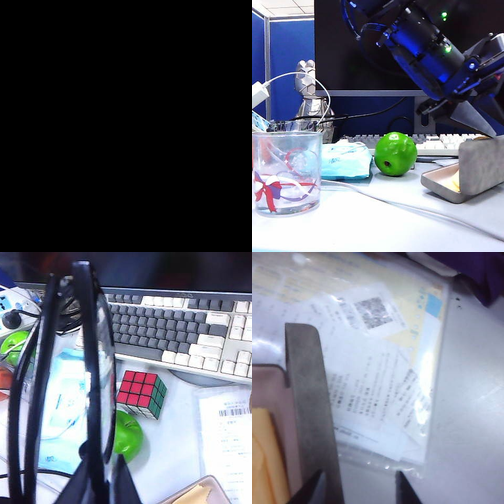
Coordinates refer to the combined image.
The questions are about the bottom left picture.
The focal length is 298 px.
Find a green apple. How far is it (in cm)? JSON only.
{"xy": [128, 435], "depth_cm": 42.8}
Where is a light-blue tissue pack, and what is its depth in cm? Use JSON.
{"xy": [66, 406], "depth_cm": 52.2}
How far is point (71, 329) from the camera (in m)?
0.660
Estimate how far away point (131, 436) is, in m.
0.431
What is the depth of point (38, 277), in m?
0.470
